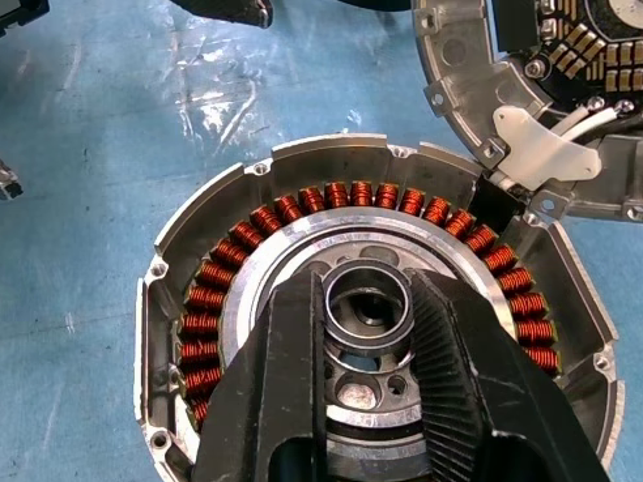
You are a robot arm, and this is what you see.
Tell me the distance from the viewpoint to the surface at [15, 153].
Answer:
16.7 cm.
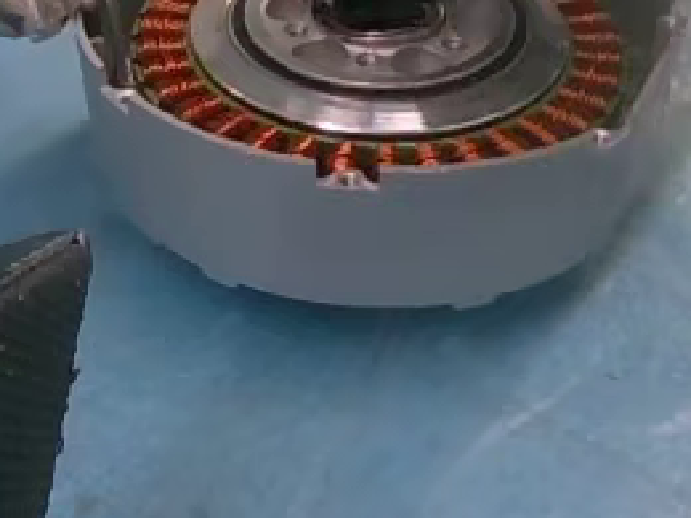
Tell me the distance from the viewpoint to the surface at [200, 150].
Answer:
13.7 cm.
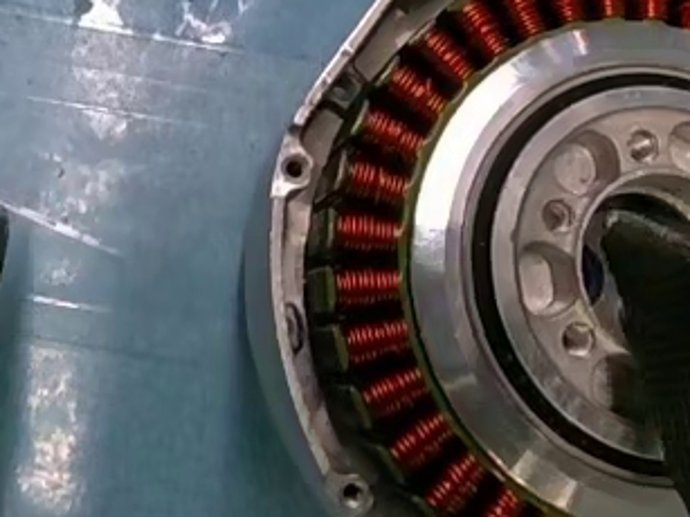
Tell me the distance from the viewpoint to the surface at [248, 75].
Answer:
12.6 cm.
